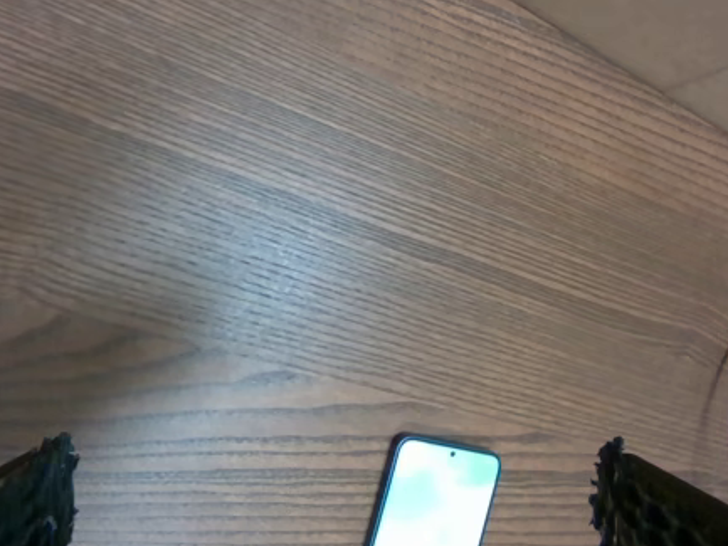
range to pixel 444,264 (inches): 13.1
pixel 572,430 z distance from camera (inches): 14.8
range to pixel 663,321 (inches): 16.1
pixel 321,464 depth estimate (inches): 11.9
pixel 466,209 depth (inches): 13.3
